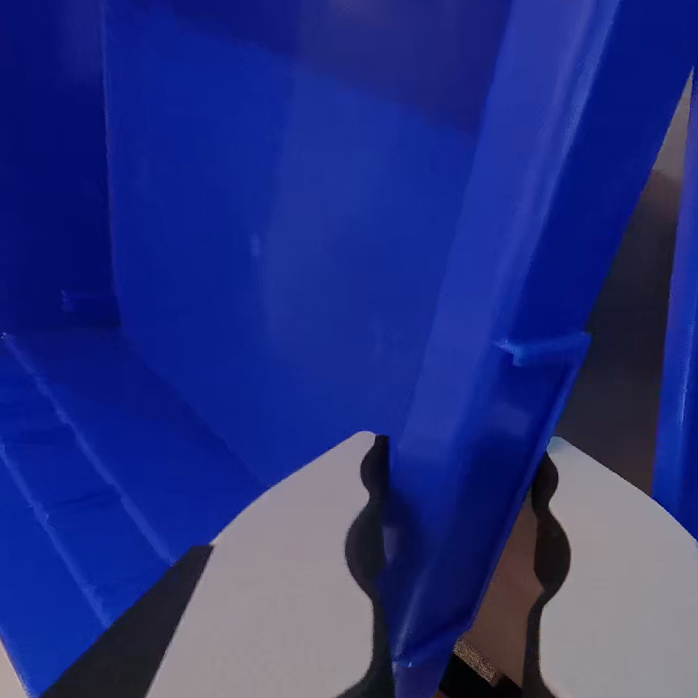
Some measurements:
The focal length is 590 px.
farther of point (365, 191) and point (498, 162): point (365, 191)
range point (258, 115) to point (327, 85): 37 millimetres
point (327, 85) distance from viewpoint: 197 millimetres
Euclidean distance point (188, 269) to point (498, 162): 206 millimetres
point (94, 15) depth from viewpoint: 298 millimetres
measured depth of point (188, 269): 283 millimetres
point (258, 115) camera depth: 226 millimetres
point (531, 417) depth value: 109 millimetres
